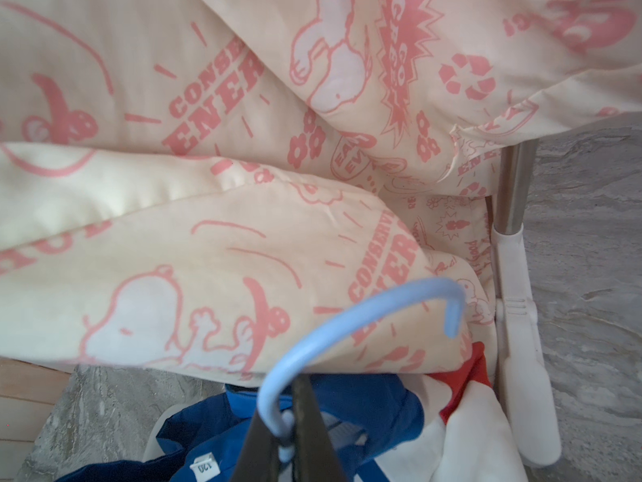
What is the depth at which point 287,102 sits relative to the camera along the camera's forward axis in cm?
13.9

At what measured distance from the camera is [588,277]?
0.31 m

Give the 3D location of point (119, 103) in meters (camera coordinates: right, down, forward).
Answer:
(-0.072, -0.046, 0.088)

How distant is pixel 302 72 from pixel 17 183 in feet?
0.34

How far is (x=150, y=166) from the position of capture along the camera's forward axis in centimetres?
8.8

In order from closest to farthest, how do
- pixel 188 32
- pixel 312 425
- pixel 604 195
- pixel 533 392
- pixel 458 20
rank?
pixel 312 425 → pixel 188 32 → pixel 458 20 → pixel 533 392 → pixel 604 195

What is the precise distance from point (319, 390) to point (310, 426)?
1.02 inches

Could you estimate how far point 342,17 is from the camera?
0.12 m

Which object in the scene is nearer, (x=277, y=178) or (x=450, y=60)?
(x=277, y=178)

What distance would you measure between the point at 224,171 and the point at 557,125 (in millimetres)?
169

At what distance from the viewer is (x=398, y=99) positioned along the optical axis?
161 mm

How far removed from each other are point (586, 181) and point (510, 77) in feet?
1.03

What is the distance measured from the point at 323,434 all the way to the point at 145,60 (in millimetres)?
124

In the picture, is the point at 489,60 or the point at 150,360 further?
the point at 489,60

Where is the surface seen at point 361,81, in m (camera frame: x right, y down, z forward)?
(0.019, -0.072, 0.133)

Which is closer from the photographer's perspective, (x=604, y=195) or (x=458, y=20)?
(x=458, y=20)

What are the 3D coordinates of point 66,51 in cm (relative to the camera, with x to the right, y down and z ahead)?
(-7.6, -5.3, 7.2)

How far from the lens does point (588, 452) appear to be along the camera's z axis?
0.25 meters

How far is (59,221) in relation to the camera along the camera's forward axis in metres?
0.07

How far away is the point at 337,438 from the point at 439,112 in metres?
0.18

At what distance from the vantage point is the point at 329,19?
0.372ft

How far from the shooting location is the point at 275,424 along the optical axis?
6.9 centimetres

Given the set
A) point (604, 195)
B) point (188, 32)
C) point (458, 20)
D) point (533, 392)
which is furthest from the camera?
point (604, 195)
